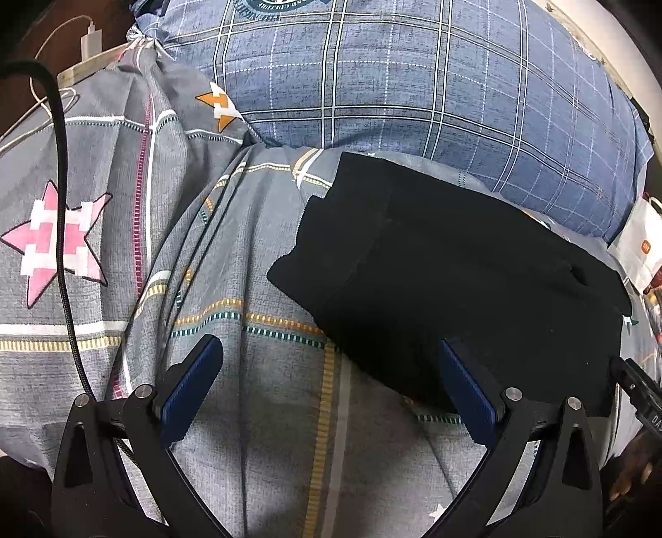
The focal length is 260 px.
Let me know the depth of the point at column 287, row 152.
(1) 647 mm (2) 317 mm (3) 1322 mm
2
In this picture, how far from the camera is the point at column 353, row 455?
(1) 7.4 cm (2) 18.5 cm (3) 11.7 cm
3
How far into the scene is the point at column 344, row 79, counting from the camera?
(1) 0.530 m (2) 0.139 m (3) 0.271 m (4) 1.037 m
3
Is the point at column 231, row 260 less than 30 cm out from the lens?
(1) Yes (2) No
1
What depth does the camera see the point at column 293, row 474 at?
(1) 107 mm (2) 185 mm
1
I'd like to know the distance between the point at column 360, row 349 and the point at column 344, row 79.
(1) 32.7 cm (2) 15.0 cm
1
